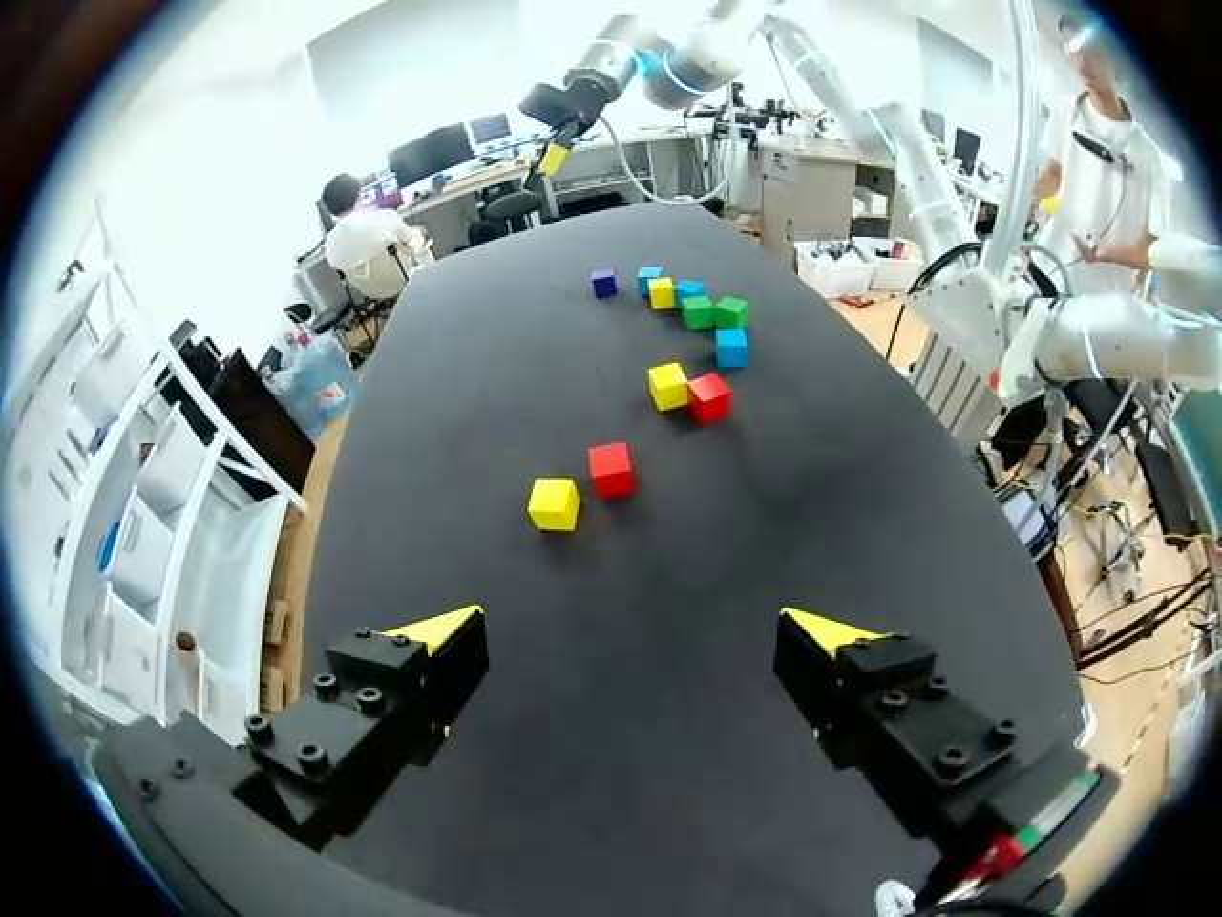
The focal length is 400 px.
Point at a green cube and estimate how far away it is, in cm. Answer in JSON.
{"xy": [732, 314], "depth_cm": 42.9}
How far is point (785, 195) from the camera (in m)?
1.67
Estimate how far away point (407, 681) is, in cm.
6.3
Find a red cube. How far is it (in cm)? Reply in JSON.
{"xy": [613, 476], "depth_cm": 31.2}
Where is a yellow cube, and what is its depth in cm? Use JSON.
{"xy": [554, 505], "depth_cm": 29.9}
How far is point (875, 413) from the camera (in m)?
0.35
